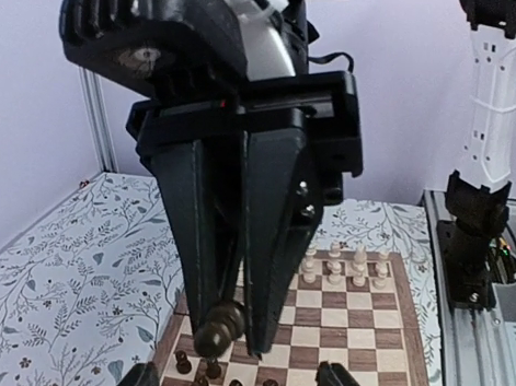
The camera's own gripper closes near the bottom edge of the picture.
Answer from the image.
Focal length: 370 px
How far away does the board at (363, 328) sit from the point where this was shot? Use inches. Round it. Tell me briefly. About 15 in.
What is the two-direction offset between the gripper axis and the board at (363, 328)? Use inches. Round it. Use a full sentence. The gripper should go 5 in to the right and 8 in down.
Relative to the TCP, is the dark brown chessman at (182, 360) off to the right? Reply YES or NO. NO
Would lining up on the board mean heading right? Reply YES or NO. YES
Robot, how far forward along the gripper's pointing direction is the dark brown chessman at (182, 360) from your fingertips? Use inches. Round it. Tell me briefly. About 7 in along the axis.
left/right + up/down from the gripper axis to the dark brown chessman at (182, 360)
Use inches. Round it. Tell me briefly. Go 2 in to the left and 8 in down.
